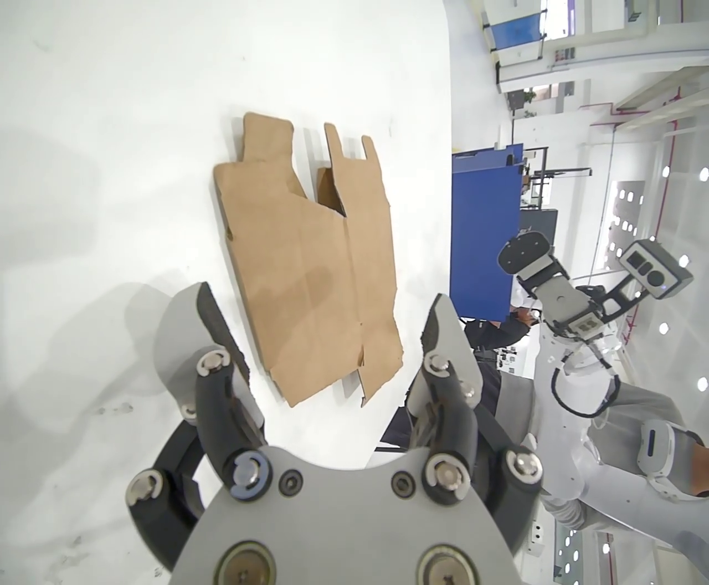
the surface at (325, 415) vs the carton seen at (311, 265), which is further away The surface at (325, 415)
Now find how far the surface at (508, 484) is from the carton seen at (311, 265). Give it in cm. 14.3 cm
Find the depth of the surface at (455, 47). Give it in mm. 2778 mm
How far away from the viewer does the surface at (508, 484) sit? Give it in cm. 6.0 cm
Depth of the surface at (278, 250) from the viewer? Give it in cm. 15.4 cm
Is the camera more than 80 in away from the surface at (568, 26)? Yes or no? Yes
